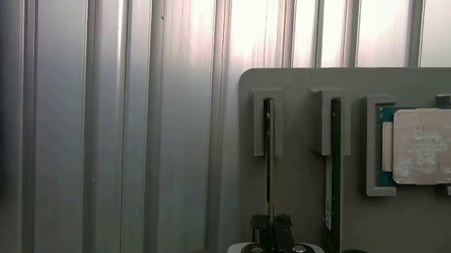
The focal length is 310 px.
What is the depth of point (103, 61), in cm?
19.4
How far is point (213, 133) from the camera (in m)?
0.20
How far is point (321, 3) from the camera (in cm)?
19.3
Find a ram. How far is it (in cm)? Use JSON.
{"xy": [270, 160], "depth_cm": 16.4}
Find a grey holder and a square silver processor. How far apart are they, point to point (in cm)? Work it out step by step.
Grey holder: pixel (412, 239), depth: about 19.0 cm
Square silver processor: pixel (426, 145), depth: about 17.5 cm
Gap in the image plane: about 6.0 cm
Depth gap = 19.0 - 17.5 = 1.5 cm
Total distance = sqrt(gap in the image plane^2 + depth gap^2) = sqrt(6.0^2 + 1.5^2) = 6.2 cm
